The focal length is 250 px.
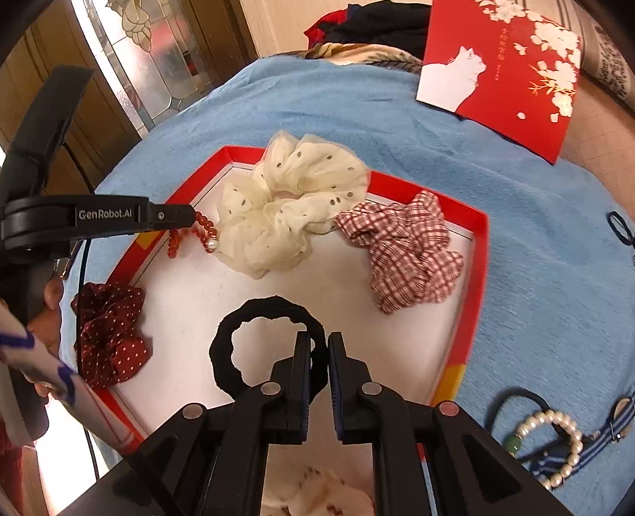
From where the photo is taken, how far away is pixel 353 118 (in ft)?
0.954

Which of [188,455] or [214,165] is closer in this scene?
[188,455]

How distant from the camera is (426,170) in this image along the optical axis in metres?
0.210

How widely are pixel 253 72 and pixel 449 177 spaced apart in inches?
19.74

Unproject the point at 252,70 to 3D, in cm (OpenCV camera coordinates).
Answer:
(-14.8, -43.8, 45.2)

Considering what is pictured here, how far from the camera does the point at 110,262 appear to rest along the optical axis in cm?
21.9

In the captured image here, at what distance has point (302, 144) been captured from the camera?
0.572 feet

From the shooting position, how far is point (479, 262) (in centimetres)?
13.9

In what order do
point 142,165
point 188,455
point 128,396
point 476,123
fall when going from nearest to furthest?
point 188,455 → point 128,396 → point 476,123 → point 142,165

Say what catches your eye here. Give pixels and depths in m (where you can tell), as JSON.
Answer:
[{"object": "tray", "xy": [479, 253], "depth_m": 0.144}, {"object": "red lid", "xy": [504, 64]}, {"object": "black hair tie", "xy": [242, 339]}, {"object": "dark red dotted scrunchie", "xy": [110, 331], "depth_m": 0.135}, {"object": "red checked scrunchie", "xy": [406, 253], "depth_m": 0.137}, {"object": "pearl bracelet", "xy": [561, 446]}]

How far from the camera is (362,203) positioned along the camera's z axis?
0.164 metres

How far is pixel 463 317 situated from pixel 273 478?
5.67 inches

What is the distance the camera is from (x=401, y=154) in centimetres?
22.2

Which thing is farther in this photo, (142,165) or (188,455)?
(142,165)

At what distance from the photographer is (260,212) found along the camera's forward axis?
165 mm

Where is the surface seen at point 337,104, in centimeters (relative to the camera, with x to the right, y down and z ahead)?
(3.0, -22.7, 32.3)

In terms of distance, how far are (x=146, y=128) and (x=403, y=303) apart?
95.2 cm

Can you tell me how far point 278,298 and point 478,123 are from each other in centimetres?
35.6
